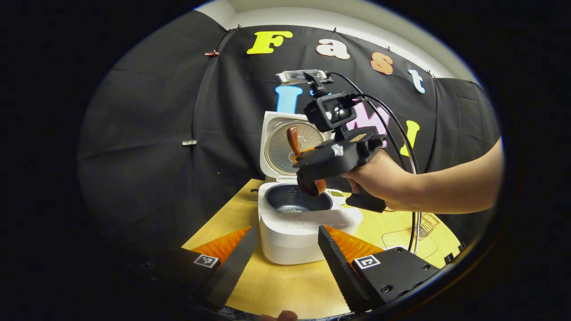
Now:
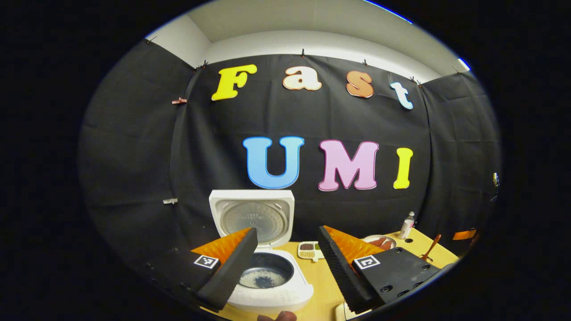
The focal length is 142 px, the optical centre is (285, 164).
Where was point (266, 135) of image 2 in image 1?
[297, 85]
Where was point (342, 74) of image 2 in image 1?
[368, 52]
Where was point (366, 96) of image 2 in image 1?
[386, 73]
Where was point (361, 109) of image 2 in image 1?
[381, 82]
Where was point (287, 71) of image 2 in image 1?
[320, 41]
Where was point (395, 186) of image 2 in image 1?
[401, 152]
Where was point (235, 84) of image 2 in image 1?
[272, 44]
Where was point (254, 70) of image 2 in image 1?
[290, 36]
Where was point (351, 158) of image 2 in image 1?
[369, 117]
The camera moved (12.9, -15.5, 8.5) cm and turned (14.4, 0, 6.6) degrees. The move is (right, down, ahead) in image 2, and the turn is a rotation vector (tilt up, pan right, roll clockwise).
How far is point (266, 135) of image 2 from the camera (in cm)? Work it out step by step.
Same point in image 1: (297, 85)
Lens distortion: too large to triangulate
Depth by eye ≈ 74.3 cm
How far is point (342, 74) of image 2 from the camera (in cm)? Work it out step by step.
Same point in image 1: (368, 52)
Lens distortion: too large to triangulate
Depth by eye ≈ 70.0 cm
